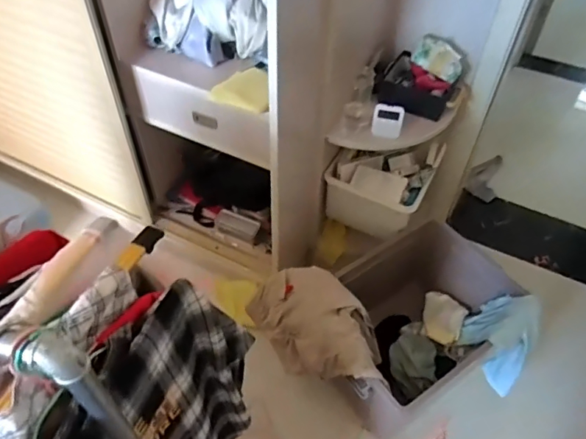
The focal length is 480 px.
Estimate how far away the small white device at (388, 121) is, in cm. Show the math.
Edges: (390, 105), (384, 137)
True size ≈ 8.4 cm
Size in the image = sqrt((390 - 384)^2 + (137 - 105)^2) = 33 px
Depth = focal length * true size / size in the image = 480 * 8.4 / 33 = 122.2 cm
